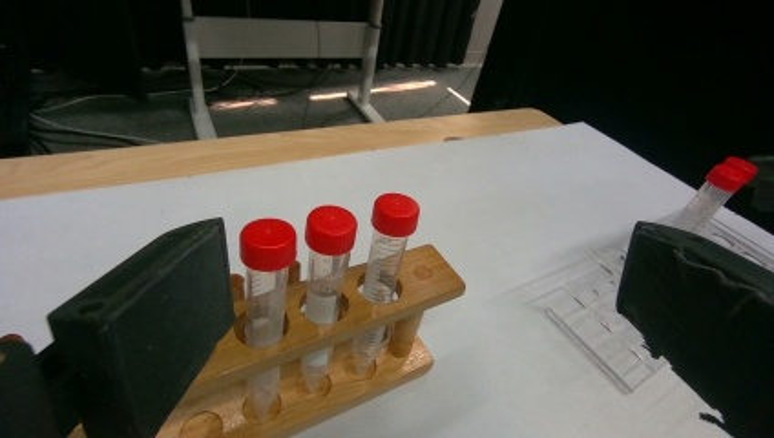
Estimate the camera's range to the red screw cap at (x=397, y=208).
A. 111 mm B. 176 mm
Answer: B
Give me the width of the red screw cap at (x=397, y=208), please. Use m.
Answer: 0.019 m
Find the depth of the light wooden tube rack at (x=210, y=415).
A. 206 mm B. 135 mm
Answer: A
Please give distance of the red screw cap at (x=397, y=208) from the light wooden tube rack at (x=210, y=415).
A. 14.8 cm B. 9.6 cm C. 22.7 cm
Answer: A
